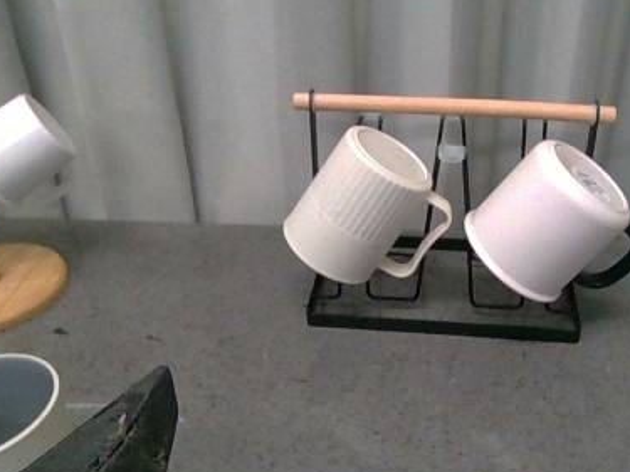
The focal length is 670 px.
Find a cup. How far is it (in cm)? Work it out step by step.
Pixel: (353, 210)
Opposite edges: (327, 277), (414, 155)
Apparent size = sqrt((414 - 327)^2 + (277 - 155)^2) = 150 px
Physical size: about 11.3 cm
Depth = focal length * physical size / apparent size = 670 * 11.3 / 150 = 50.5 cm
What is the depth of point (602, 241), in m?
0.465
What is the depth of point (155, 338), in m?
0.540
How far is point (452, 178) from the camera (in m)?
0.527
